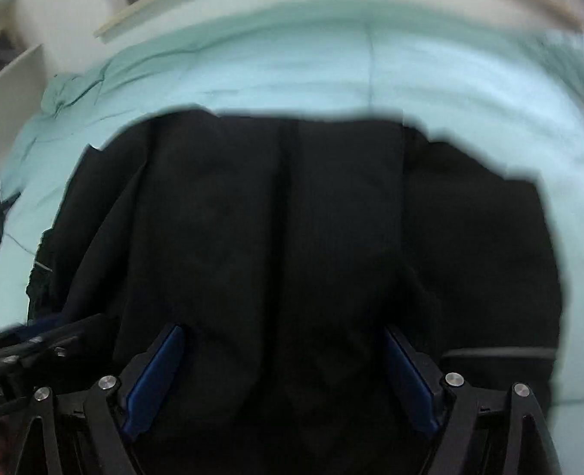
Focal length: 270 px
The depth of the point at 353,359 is 103 mm.
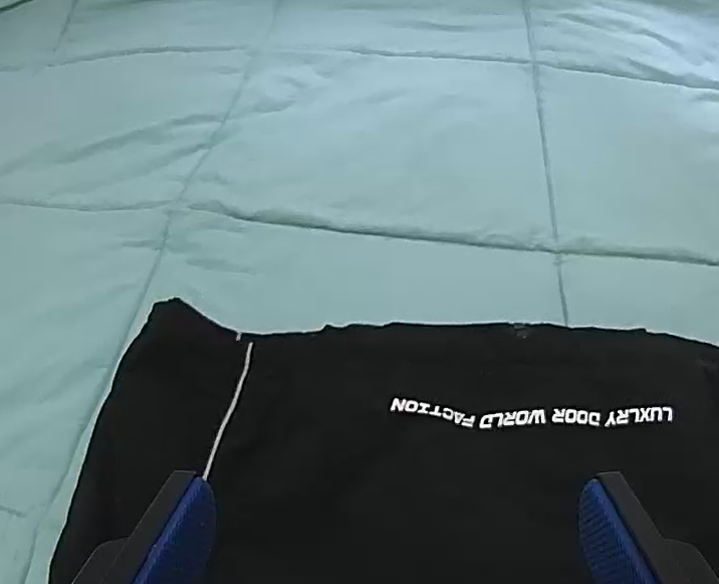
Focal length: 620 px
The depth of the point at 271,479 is 345 mm.
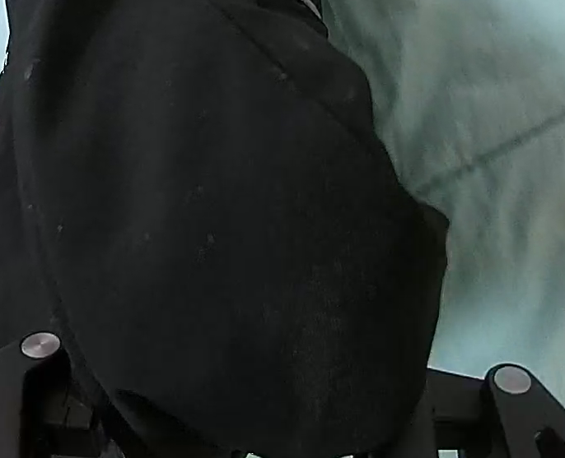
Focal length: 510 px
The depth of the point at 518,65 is 181 mm.
